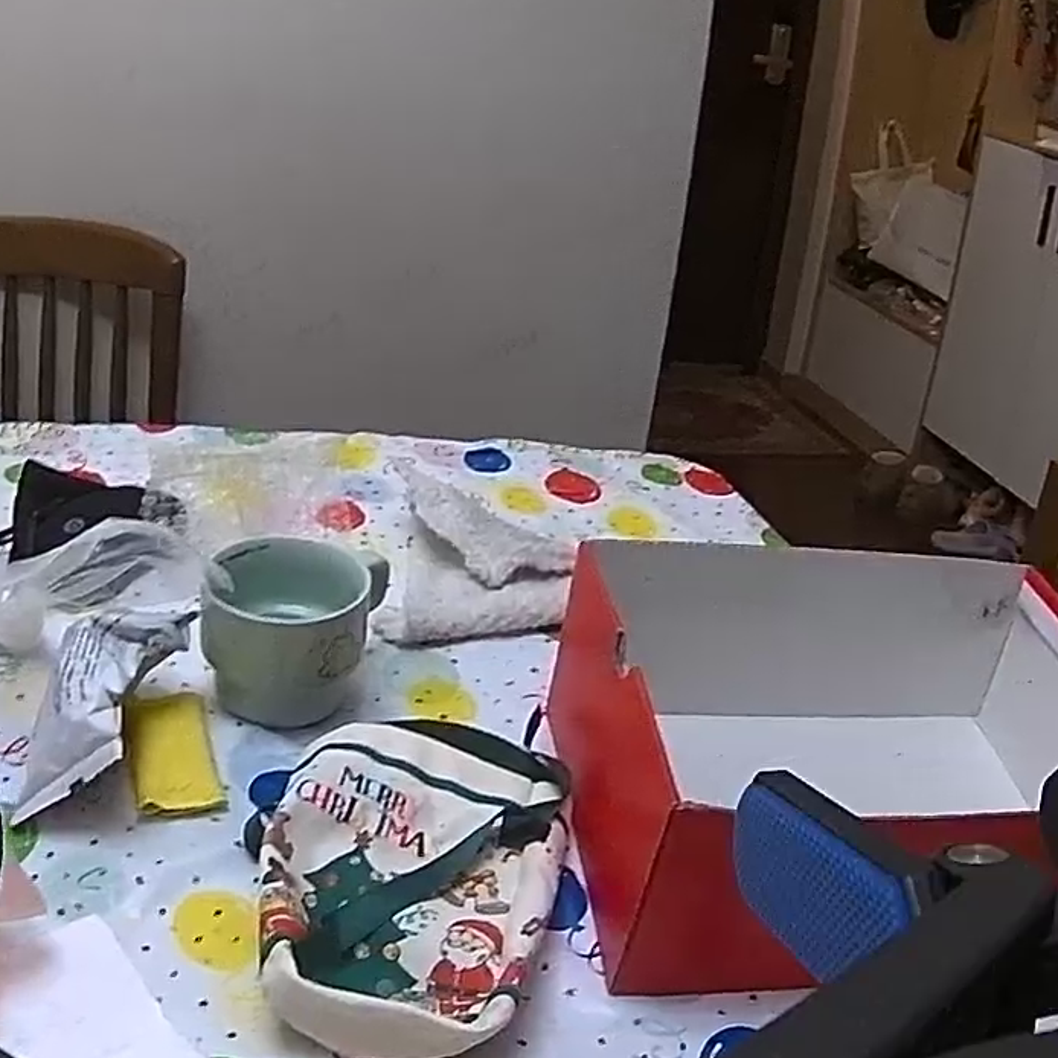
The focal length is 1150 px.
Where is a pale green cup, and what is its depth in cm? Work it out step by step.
Position in the image: (258, 627)
Edge pixels: (203, 602), (362, 655)
Size in pixels = sqrt((362 - 203)**2 + (655 - 602)**2) = 168 px
Real size ~ 8.5 cm
Distance from the camera = focal length * real size / size in pixels = 1150 * 8.5 / 168 = 58.2 cm
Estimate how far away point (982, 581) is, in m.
0.593
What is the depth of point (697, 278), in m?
3.353
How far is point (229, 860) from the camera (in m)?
0.500
